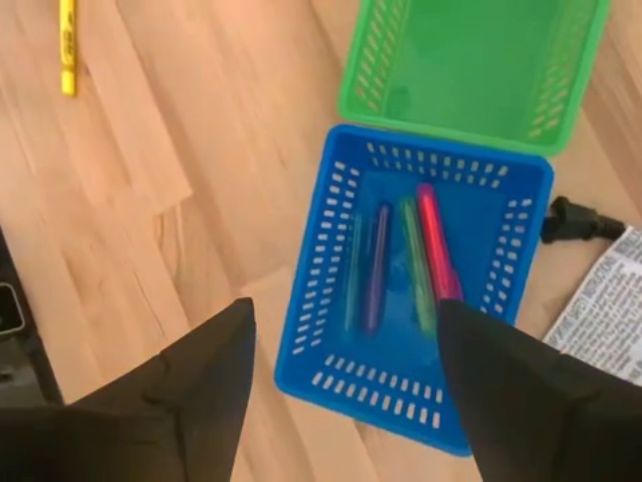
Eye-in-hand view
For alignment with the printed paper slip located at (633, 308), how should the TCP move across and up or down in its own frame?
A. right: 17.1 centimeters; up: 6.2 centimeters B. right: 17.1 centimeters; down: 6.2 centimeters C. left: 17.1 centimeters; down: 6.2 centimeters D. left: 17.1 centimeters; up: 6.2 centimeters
B. right: 17.1 centimeters; down: 6.2 centimeters
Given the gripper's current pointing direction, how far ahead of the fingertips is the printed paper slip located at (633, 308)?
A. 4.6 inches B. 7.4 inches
A. 4.6 inches
